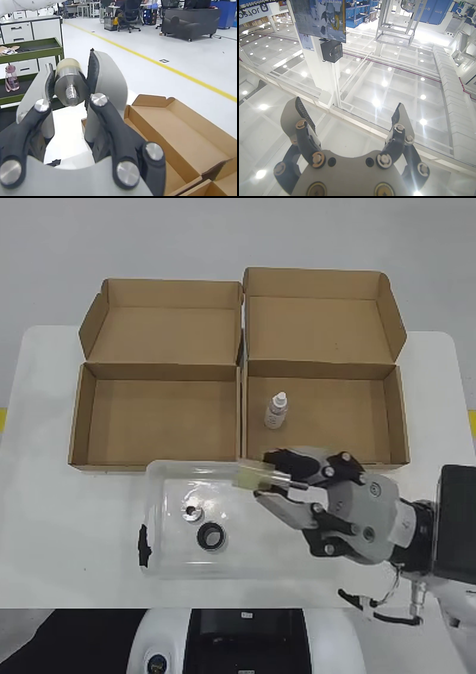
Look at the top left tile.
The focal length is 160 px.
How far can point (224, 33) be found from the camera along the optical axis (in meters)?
3.926

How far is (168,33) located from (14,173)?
4.232 metres

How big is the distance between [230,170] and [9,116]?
1515 millimetres

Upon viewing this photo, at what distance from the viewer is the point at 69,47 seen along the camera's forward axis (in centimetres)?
326.7

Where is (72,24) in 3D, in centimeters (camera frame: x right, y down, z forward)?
(-164.6, -267.8, 525.1)

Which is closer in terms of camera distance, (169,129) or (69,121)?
(169,129)

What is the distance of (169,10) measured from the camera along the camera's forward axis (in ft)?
11.651

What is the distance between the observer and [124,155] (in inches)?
2.85

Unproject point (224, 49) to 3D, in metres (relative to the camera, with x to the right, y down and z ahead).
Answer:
(1.873, -0.874, 3.120)

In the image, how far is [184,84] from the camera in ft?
6.924

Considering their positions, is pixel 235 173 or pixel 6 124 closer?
pixel 235 173

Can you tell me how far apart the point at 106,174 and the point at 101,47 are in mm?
3383

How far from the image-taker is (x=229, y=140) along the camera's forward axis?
0.641m

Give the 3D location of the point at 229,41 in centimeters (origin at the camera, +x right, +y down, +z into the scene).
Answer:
(219.0, -110.0, 343.5)

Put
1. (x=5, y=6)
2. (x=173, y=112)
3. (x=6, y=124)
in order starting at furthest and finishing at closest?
(x=6, y=124) > (x=173, y=112) > (x=5, y=6)

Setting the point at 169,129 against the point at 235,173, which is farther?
the point at 169,129

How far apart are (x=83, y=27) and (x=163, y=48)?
2.999m

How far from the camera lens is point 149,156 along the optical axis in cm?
8.0

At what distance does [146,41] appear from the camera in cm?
354.2

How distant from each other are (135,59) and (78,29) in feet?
9.353

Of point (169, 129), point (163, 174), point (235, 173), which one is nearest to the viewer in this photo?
point (163, 174)

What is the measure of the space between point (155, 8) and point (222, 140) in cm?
493.9

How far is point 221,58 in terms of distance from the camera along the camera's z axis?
2.751 meters
